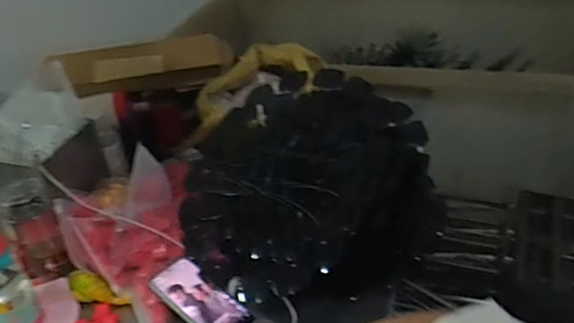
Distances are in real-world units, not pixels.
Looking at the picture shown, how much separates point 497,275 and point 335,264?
565 millimetres

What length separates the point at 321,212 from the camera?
2.732 feet

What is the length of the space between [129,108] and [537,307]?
3.321 ft

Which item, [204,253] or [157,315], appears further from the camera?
[204,253]

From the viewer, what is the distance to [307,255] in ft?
2.69

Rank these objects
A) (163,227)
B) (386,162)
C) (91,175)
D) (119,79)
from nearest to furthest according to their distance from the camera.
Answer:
1. (386,162)
2. (163,227)
3. (91,175)
4. (119,79)

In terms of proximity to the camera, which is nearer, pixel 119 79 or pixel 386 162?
pixel 386 162

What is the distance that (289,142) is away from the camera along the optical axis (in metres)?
0.88

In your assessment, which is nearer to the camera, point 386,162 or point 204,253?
point 386,162

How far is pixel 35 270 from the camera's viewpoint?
883 mm

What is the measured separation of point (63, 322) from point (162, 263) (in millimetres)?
174

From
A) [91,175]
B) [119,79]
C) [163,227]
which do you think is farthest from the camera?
[119,79]

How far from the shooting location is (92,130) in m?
0.96

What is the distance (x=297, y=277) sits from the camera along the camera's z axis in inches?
32.86

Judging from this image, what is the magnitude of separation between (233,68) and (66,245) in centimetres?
51.7

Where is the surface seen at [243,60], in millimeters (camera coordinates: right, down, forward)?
(-97, -225, 1200)

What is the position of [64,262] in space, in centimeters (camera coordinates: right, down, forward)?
(-35.5, 16.0, 86.3)

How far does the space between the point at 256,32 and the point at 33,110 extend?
3.968 ft

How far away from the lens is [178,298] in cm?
79.7

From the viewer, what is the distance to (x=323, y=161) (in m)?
0.85

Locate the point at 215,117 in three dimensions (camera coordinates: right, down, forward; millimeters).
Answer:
(-145, -89, 1099)

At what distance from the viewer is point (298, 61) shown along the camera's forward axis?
3.809 feet

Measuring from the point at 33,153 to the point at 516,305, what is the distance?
1.09 meters
